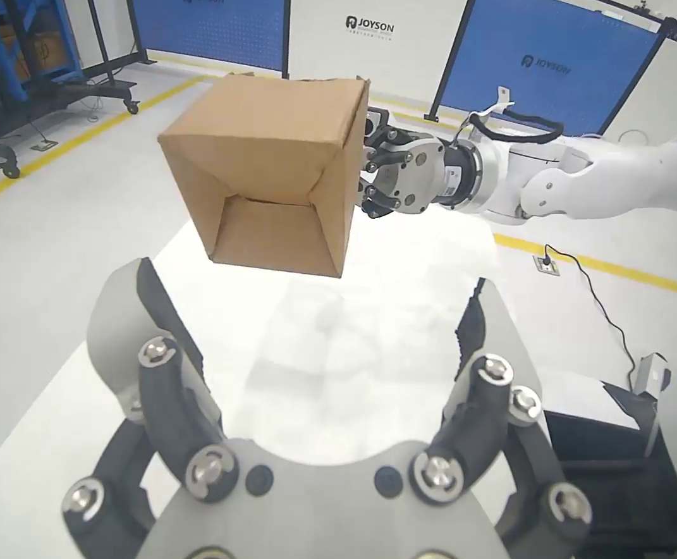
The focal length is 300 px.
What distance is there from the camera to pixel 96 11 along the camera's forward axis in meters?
2.16

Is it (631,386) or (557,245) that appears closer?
(631,386)

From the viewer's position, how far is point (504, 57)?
2.34 m

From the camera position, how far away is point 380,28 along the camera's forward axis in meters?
2.33

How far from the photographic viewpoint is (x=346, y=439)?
33.9 cm

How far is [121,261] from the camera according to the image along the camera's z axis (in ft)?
3.88

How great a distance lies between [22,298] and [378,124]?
1415mm

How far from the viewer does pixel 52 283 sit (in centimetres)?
106.1

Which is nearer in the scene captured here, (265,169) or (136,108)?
(265,169)

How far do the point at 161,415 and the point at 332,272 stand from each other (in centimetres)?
11.5

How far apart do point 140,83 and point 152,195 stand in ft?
5.78

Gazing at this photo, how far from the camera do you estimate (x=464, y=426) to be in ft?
0.24

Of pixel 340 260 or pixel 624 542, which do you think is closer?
pixel 340 260

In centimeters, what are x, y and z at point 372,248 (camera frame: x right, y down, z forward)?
(6.2, -5.8, 56.7)

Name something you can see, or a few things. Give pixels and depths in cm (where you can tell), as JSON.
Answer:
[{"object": "black cable", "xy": [597, 300]}, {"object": "carton", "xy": [275, 174], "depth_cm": 13.3}]

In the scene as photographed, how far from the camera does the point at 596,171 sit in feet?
0.95

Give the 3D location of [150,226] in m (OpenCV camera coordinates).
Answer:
(-0.866, -0.245, 1.337)

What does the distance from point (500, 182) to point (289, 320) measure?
12.05 inches
